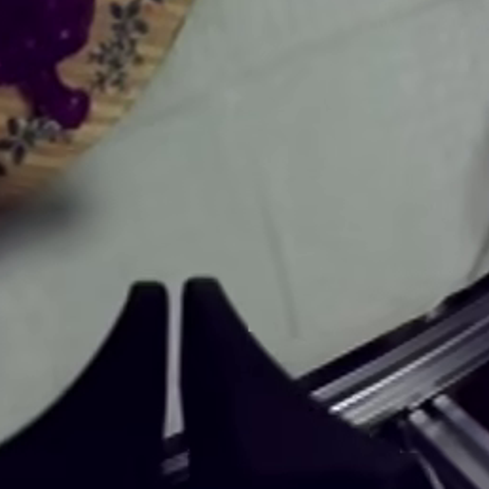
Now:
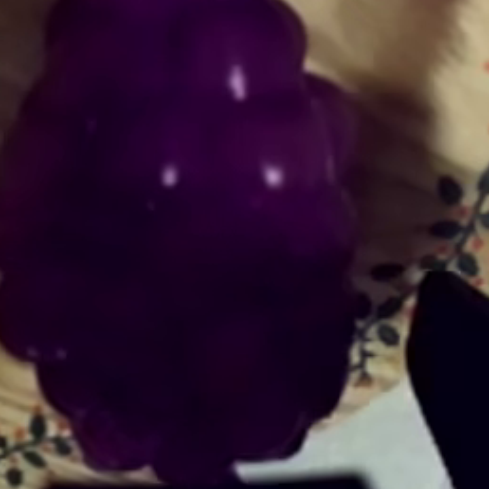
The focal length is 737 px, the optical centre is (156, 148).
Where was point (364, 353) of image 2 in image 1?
[132, 40]
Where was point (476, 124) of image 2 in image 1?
out of view
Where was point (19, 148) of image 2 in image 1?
out of view
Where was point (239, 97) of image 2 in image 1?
out of view
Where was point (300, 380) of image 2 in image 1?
out of view
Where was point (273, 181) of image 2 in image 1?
out of view
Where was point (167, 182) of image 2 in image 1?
out of view
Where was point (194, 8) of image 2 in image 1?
out of view
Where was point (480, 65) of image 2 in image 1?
out of view
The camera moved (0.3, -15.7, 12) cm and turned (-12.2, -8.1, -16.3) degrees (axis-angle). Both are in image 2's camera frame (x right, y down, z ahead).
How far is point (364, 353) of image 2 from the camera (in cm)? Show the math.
Match in image 1: (132, 40)
Lens distortion: too large to triangulate
Depth ≈ 17.4 cm
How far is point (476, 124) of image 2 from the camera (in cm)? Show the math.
Match in image 1: out of view, so can't triangulate
Depth ≈ 15.1 cm
